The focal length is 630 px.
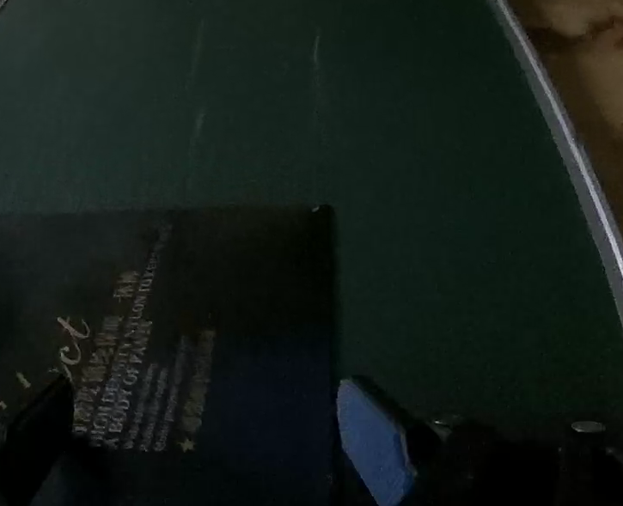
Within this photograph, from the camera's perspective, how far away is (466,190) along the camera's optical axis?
38.6 cm

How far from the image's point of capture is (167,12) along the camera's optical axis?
0.588 metres

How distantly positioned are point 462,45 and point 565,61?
9.2 centimetres

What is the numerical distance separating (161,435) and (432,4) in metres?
0.509

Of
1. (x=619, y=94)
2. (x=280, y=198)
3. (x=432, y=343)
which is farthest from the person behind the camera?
(x=619, y=94)

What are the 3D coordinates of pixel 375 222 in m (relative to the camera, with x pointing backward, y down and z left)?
(-0.376, -0.018, -0.038)

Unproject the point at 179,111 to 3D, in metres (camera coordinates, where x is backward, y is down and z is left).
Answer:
(-0.470, -0.108, 0.099)

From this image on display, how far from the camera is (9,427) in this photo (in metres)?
0.101

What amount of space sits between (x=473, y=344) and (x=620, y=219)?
0.145 m

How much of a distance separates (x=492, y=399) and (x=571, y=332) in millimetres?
59

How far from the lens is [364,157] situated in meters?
0.414

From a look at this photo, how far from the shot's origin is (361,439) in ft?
0.397

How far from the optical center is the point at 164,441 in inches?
5.41

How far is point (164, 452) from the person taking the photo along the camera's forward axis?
13.6cm

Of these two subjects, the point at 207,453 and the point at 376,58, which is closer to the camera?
the point at 207,453

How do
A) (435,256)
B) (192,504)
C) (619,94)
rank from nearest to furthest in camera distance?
(192,504)
(435,256)
(619,94)

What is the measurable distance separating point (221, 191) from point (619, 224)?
0.841 feet

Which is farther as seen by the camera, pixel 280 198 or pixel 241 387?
pixel 280 198

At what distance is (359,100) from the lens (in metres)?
0.457

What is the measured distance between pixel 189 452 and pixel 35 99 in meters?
0.466

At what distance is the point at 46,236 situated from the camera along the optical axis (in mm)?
191

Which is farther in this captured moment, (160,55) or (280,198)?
(160,55)

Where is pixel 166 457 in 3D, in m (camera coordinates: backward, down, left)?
(-0.135, 0.046, 0.031)
